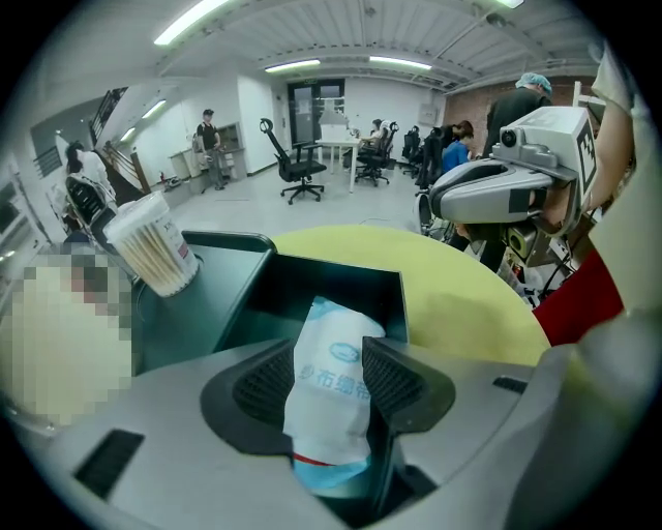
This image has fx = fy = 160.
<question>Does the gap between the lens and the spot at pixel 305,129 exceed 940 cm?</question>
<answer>No.</answer>
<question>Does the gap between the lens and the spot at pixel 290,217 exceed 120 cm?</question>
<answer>Yes.</answer>
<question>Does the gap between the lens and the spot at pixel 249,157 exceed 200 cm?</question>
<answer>Yes.</answer>
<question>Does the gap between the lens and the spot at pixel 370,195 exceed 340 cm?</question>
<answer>No.</answer>
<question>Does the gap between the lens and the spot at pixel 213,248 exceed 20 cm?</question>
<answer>No.</answer>
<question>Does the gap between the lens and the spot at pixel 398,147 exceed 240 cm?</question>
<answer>Yes.</answer>
